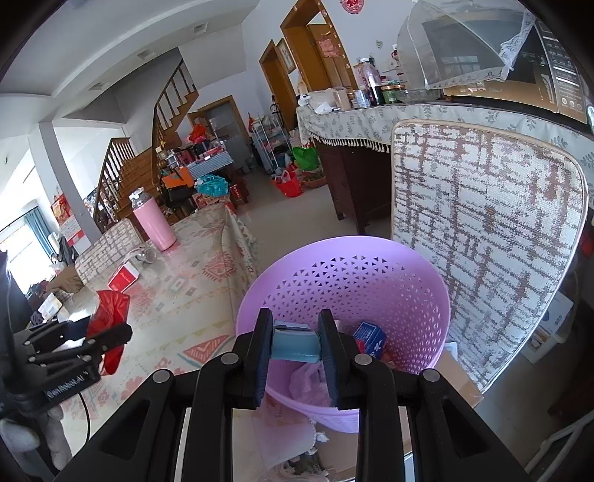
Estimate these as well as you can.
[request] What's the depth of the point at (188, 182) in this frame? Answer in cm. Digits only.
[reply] 262.1
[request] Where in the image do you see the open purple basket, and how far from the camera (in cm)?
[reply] (371, 267), 29.4 cm
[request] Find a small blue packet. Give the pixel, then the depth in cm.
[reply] (295, 343), 10.7 cm
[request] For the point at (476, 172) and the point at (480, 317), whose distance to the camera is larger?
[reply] point at (480, 317)
